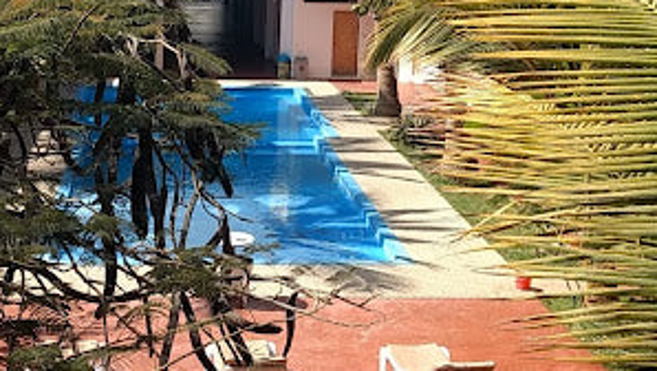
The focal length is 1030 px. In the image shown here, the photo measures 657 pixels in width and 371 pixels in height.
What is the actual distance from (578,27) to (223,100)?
2.54m

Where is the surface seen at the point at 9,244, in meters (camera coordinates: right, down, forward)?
(-1.05, 0.19, 3.34)

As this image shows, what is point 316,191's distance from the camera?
54.1 ft

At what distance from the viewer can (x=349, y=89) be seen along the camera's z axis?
81.8 feet

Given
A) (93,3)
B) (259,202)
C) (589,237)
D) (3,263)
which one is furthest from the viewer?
(259,202)

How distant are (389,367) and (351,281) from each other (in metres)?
2.46

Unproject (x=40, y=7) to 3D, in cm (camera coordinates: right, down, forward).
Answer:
(-125, -77, 437)

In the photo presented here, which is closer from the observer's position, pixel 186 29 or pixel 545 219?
pixel 545 219

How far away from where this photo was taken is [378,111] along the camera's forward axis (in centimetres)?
2140

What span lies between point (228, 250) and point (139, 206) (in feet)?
1.56

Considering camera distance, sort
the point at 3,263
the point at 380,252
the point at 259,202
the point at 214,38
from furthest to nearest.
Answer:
the point at 214,38, the point at 259,202, the point at 380,252, the point at 3,263

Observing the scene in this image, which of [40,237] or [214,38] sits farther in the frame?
[214,38]

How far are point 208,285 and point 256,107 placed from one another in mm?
20003

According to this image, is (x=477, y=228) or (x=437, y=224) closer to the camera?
(x=477, y=228)

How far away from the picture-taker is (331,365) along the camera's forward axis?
8703 millimetres

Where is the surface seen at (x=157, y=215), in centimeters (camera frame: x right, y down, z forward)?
(-69, 12, 413)

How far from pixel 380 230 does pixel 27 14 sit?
29.4 feet

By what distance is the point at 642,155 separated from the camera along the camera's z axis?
2.06 m

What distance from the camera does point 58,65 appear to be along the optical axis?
420 centimetres

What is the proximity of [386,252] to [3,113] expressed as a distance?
840cm

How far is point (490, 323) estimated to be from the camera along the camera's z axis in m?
9.77

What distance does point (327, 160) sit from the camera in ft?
57.9

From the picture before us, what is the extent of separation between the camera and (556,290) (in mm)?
10755
